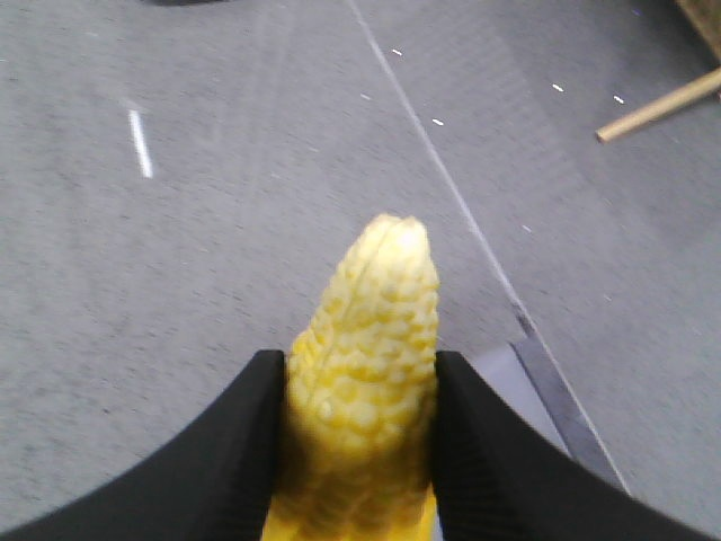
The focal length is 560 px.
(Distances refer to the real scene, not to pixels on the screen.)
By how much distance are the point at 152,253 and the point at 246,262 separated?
7.2 cm

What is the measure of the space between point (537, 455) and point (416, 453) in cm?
3.3

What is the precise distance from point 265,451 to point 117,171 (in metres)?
0.42

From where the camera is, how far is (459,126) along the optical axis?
0.58m

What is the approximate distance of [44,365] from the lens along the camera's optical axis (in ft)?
1.27

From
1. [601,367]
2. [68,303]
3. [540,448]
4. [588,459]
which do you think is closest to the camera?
[540,448]

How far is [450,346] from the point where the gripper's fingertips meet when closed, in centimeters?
36.9

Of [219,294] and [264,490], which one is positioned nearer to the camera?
[264,490]

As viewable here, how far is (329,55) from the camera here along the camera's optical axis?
0.57 m

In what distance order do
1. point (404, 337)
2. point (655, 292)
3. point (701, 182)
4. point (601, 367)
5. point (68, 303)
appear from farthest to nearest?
point (701, 182), point (655, 292), point (601, 367), point (68, 303), point (404, 337)

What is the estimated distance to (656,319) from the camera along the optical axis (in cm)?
52.5

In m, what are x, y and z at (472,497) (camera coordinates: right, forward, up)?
(0.017, 0.086, -0.037)

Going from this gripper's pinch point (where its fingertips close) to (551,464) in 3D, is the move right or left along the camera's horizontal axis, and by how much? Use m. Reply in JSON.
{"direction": "right", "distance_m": 0.026}

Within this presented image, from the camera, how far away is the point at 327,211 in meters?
0.49

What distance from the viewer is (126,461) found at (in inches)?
14.81

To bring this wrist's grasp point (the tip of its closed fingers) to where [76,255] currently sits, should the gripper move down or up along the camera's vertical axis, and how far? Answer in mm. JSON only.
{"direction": "up", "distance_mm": 28}

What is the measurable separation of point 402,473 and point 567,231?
1.627ft

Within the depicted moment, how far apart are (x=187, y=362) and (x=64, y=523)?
1.212 ft

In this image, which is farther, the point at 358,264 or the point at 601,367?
the point at 601,367

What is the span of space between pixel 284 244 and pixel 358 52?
23.9 centimetres

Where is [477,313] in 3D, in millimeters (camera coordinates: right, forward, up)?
(104, 496, -54)

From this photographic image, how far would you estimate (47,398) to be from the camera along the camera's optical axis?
14.91 inches

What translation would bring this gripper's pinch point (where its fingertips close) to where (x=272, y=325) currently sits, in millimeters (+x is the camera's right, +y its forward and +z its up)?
(-70, 320, -27)

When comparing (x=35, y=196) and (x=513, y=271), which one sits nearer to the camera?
(x=35, y=196)

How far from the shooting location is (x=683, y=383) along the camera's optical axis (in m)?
0.49

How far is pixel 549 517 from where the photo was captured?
63 millimetres

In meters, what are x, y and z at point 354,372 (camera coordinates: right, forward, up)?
(-0.001, 0.103, -0.022)
